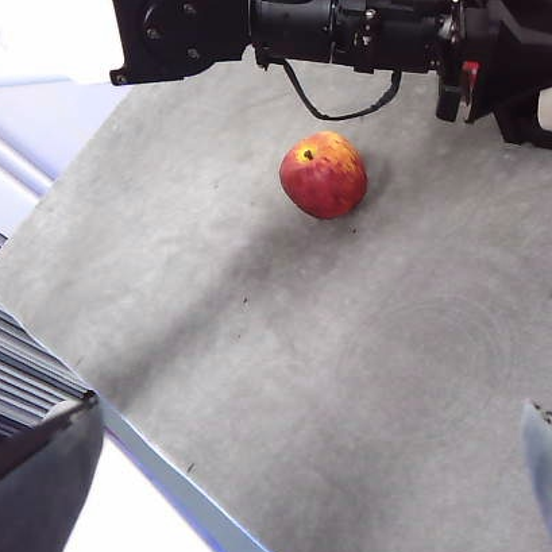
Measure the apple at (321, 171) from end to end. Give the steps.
Real size ≈ 7.4 cm
Edges: (298, 142), (350, 208)
Size in the image = √((350 − 298)² + (208 − 142)²) = 84 px
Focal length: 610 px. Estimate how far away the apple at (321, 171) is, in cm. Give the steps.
Distance from the camera = focal length × real size ÷ size in the image = 610 × 7.4 ÷ 84 = 53.7 cm
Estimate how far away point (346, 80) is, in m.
0.661
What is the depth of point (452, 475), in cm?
39.2
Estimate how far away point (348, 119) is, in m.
0.625
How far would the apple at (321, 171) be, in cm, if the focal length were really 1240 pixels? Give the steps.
Distance from the camera = focal length × real size ÷ size in the image = 1240 × 7.4 ÷ 84 = 109.2 cm
